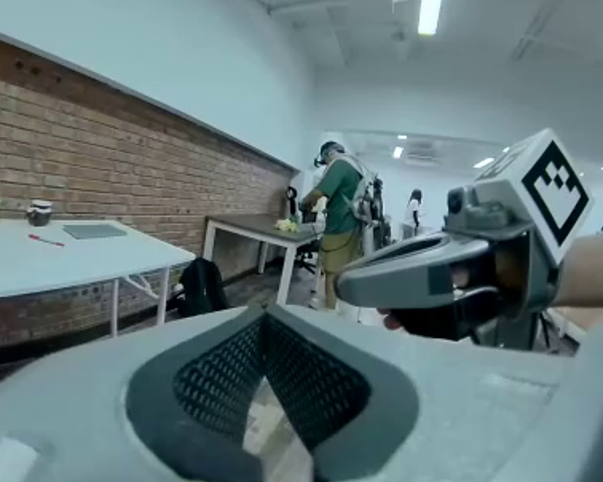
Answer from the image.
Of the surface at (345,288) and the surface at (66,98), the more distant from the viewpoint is the surface at (66,98).
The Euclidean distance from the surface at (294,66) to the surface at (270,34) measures 0.7 metres.
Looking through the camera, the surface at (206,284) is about 1.7 metres away.
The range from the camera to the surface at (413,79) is 2.8 metres.
